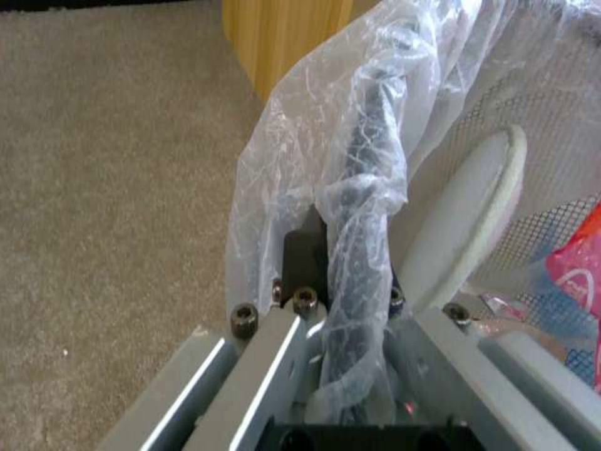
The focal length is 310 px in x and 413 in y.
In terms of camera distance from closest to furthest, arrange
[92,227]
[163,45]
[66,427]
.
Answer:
[66,427], [92,227], [163,45]

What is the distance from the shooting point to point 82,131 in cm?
49.5

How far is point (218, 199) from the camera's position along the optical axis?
486 millimetres

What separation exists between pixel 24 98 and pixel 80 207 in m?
0.220

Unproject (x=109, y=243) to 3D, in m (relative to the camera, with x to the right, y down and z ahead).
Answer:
(-0.256, 0.017, 0.409)

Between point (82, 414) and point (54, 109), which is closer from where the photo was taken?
point (82, 414)

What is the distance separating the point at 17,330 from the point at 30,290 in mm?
37

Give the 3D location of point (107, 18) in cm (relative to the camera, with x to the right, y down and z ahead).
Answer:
(-42.8, -34.9, 67.1)

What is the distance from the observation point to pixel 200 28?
2.413ft

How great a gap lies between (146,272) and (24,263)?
5.56 inches

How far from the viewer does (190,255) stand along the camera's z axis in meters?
0.426

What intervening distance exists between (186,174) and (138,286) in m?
0.164

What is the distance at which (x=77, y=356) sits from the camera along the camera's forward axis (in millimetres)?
335

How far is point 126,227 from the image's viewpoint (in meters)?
0.427

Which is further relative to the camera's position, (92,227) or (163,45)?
(163,45)

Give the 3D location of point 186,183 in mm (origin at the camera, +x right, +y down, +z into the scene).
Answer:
(-180, -53, 488)

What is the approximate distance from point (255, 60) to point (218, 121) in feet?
0.435

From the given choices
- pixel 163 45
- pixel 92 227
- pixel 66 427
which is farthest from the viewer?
pixel 163 45

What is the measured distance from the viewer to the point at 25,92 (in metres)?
0.513

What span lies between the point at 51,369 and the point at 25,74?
1.449 ft

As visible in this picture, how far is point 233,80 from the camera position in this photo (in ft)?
2.146

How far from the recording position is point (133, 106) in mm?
550
